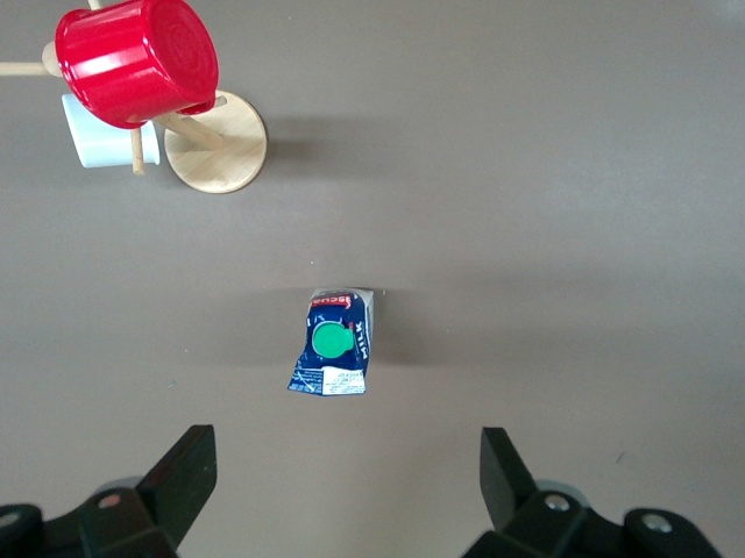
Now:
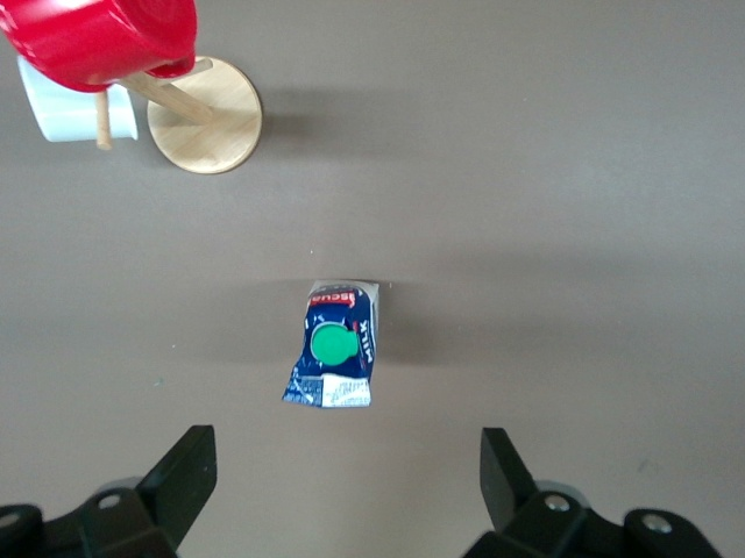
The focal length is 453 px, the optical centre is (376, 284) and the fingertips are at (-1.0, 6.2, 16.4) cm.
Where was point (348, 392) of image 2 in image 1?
[345, 382]
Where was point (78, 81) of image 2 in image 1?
[120, 120]
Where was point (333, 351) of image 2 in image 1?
[331, 346]
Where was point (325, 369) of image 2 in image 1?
[325, 362]
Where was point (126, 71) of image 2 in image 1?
[159, 112]
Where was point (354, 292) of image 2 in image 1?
[350, 295]
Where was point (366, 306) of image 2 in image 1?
[361, 308]
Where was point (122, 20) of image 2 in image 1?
[162, 73]
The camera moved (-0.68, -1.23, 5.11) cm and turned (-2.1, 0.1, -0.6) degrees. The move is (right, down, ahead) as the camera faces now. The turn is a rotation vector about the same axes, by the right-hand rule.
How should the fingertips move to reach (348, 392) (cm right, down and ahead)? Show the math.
In image 1: (345, 382)
Lens distortion: small
Corrected for the turn = (345, 382) rotated by (2.1, -0.1, 0.6) degrees = (344, 364)
Disparity in y = 364 - 392 = -28 px
Pixels from centre = 364 - 284 = 80 px
Depth = (focal length * move down - pixels from centre * move ahead) / disparity = (453 * (-1.23) - 80 * 5.11) / (-28) = (-557.19 - 408.8) / (-28) = -965.99 / (-28) = 34.5 cm
Right of the camera = (x - centre x) * depth / focal length = (348 - 376) * 34.5 / 453 = -2.1 cm
Down from the camera = (y - centre y) * depth / focal length = (392 - 284) * 34.5 / 453 = 8.2 cm
Offset = (right, down, depth) - fingertips = (-2.1, 8.2, 34.5) - (-1.0, 6.2, 16.4) = (-1.1, 2.0, 18.1) cm
Between the fingers? no
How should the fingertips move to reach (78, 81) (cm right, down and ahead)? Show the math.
In image 1: (120, 120)
Lens distortion: small
Corrected for the turn = (120, 120) rotated by (2.1, -0.1, 0.6) degrees = (117, 98)
Disparity in x = 117 - 78 = 39 px
Pixels from centre = 117 - 376 = -259 px
Depth = (focal length * move right - pixels from centre * move ahead) / disparity = (453 * (-0.68) - (-259) * 5.11) / 39 = (-308.04 - (-1323.49)) / 39 = 1015.45 / 39 = 26.0 cm
Right of the camera ≈ -17.3 cm
Down from the camera ≈ -11.7 cm
Offset = (right, down, depth) - fingertips = (-17.3, -11.7, 26.0) - (-1.0, 6.2, 16.4) = (-16.3, -17.9, 9.6) cm
Between the fingers? no
